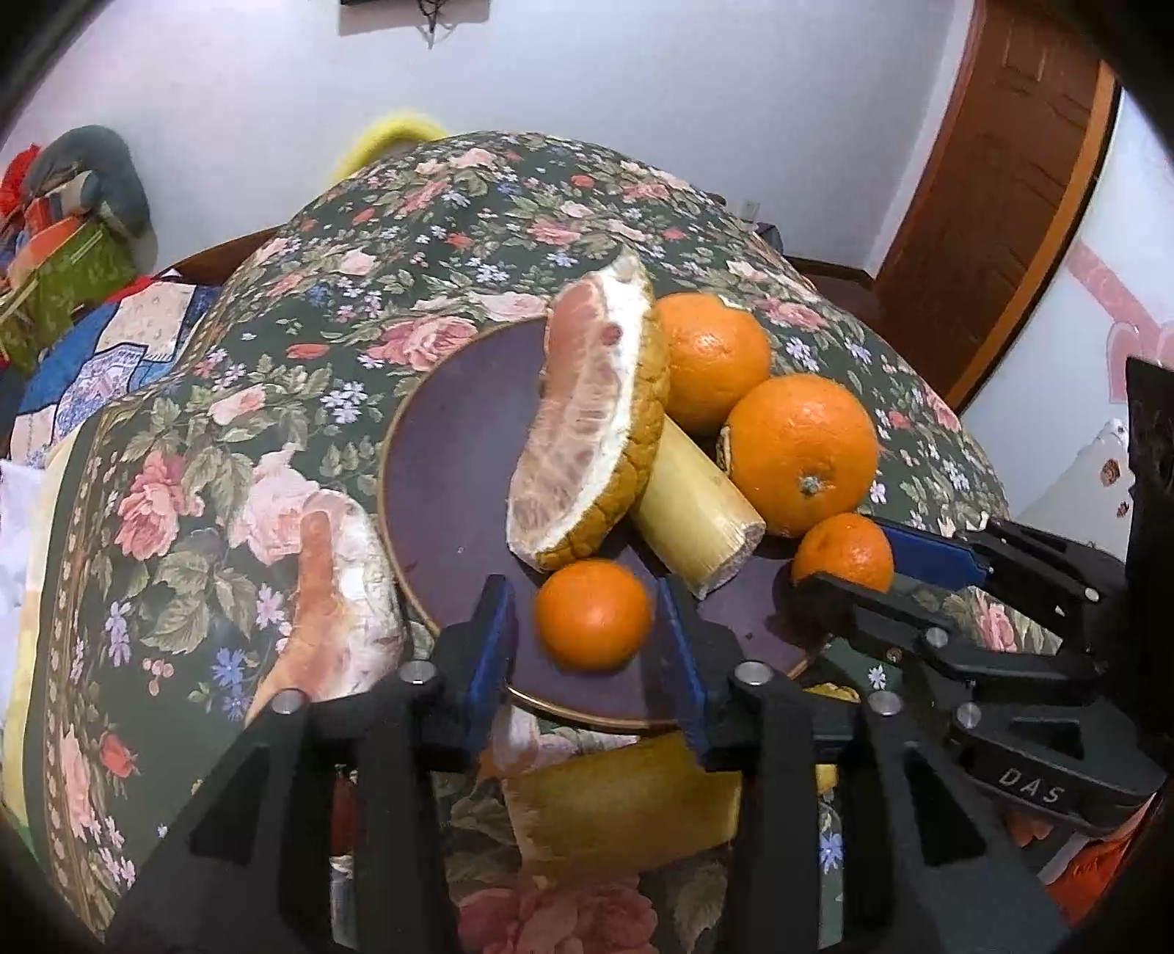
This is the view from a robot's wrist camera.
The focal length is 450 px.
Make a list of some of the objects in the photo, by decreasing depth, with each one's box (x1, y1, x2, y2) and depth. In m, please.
- yellow chair: [332, 112, 449, 184], 0.916 m
- dark purple plate: [380, 319, 806, 732], 0.174 m
- large orange fruit: [655, 293, 771, 435], 0.165 m
- large orange fruit: [718, 374, 879, 537], 0.137 m
- pomelo wedge: [506, 250, 669, 571], 0.133 m
- large orange fruit: [791, 513, 894, 591], 0.126 m
- large orange fruit: [534, 559, 652, 671], 0.121 m

